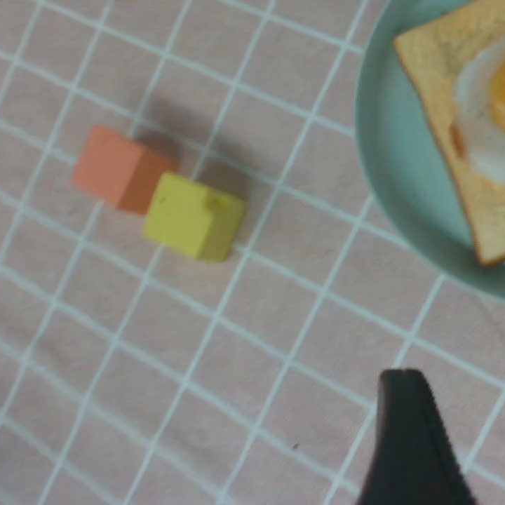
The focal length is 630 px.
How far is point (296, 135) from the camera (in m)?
0.334
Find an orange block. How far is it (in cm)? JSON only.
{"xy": [118, 169], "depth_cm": 32.8}
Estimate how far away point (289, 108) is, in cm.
33.6
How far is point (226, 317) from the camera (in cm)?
34.3
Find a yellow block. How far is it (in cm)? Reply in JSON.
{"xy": [193, 218], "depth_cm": 31.4}
